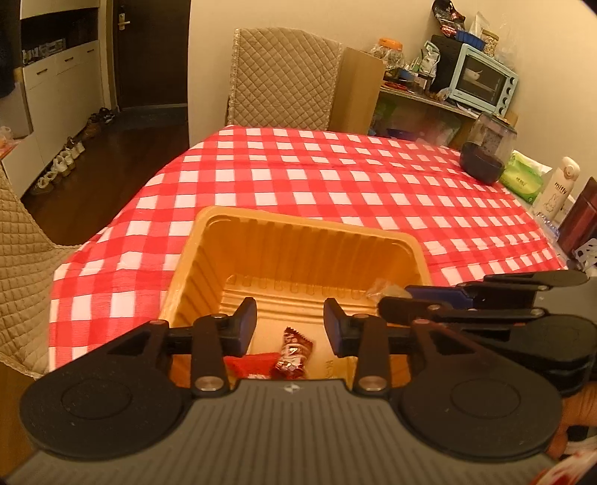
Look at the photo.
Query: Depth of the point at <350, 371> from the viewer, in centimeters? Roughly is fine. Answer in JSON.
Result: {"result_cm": 22}
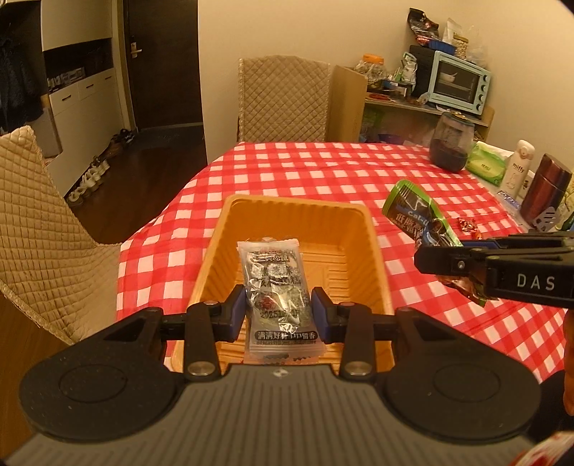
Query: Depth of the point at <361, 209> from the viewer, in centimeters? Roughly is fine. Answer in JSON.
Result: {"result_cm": 39}
